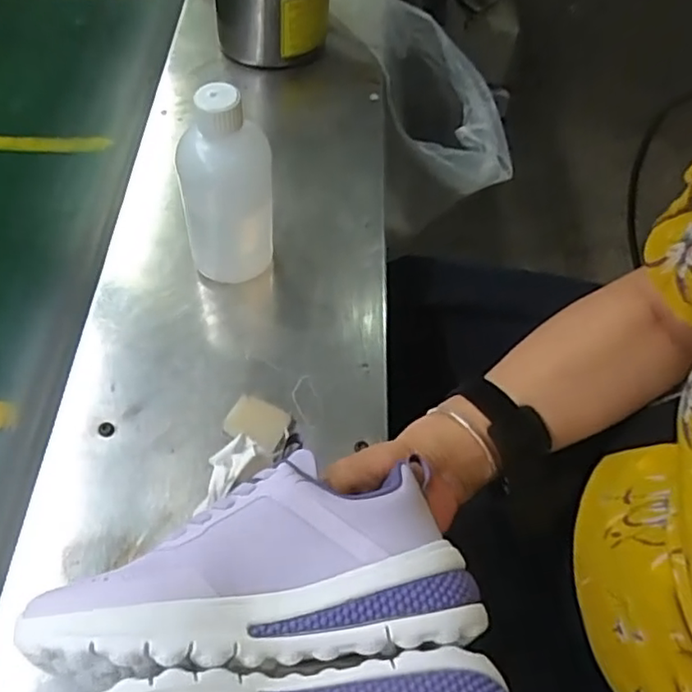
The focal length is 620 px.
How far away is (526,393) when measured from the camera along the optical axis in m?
0.433

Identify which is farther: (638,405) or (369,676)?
(638,405)

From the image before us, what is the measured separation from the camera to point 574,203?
6.871ft

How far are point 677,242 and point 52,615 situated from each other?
1.342ft

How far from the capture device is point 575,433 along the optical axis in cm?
44.7

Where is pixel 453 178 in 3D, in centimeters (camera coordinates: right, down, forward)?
(13.6, -22.1, 84.1)

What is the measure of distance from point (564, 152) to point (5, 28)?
165.3 cm

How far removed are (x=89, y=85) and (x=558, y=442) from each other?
90.1 centimetres

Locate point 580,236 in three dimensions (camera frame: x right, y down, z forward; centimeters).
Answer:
(74.9, -36.1, 215.4)

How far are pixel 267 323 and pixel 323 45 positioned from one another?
17.53 inches

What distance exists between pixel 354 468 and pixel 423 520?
0.060m

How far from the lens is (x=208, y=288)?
55.4 centimetres

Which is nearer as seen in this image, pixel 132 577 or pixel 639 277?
pixel 132 577

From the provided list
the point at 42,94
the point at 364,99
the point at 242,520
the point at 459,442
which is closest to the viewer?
the point at 242,520

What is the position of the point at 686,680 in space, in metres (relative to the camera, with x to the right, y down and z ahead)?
(0.181, 0.182, 0.371)

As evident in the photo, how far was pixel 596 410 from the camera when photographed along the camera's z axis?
1.455 ft

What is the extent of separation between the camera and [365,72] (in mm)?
793

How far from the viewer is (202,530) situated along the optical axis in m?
0.315

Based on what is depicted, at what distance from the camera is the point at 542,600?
0.446m

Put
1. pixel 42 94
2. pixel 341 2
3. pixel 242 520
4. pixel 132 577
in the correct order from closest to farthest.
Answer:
pixel 132 577, pixel 242 520, pixel 341 2, pixel 42 94

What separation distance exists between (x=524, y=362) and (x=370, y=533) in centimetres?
18.5

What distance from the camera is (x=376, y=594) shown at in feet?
1.001

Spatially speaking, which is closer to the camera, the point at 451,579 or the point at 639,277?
the point at 451,579
